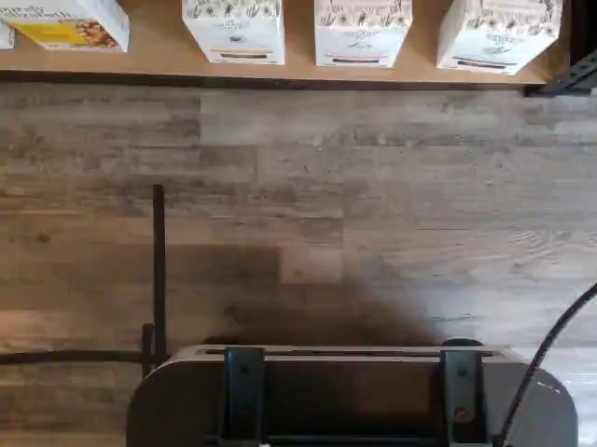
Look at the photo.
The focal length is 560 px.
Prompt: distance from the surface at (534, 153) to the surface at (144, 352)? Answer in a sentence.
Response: The actual distance between the surface at (534, 153) and the surface at (144, 352) is close to 74.6 cm.

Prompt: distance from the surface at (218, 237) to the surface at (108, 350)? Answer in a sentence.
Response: The actual distance between the surface at (218, 237) and the surface at (108, 350) is close to 27.2 cm.

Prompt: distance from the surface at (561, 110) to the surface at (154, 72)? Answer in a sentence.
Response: The actual distance between the surface at (561, 110) and the surface at (154, 72) is close to 67.5 cm.

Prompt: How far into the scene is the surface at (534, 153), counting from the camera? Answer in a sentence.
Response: The range from the camera to the surface at (534, 153) is 95.4 cm.

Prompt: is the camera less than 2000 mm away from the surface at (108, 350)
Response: Yes.

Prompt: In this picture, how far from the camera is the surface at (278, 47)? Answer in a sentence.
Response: Seen from the camera, the surface at (278, 47) lies at a depth of 81.4 cm.

